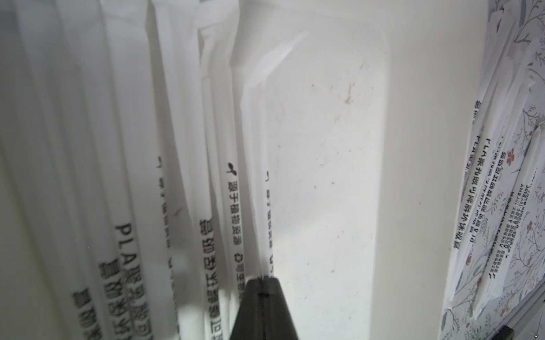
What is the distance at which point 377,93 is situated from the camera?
0.393ft

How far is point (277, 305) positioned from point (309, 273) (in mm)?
54

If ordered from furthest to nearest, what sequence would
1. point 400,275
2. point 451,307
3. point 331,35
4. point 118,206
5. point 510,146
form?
1. point 451,307
2. point 510,146
3. point 400,275
4. point 331,35
5. point 118,206

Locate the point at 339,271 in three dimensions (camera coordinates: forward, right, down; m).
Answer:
(0.134, 0.041, 0.059)

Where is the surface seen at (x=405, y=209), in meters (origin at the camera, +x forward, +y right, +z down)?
(0.131, 0.080, 0.022)

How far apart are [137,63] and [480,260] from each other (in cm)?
36.5

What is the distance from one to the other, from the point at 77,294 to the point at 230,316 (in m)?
0.06

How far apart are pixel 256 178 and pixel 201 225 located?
0.090 feet

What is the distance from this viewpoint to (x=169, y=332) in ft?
0.27

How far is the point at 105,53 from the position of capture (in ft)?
0.20

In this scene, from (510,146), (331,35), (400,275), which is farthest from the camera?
(510,146)

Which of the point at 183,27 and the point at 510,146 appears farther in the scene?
the point at 510,146

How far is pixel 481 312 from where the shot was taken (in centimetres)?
28.7

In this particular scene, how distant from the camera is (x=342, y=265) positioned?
0.441 ft

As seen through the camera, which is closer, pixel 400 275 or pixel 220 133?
pixel 220 133

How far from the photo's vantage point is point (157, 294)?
3.07 inches

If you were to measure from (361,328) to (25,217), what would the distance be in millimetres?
191

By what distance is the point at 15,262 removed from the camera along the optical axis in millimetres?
61

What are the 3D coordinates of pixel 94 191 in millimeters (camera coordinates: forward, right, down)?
(65, -54, 6)

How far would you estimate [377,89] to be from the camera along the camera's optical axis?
11.9 centimetres

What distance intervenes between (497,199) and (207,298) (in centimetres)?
30.2

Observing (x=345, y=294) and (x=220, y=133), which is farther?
(x=345, y=294)

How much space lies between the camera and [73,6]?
0.185 ft
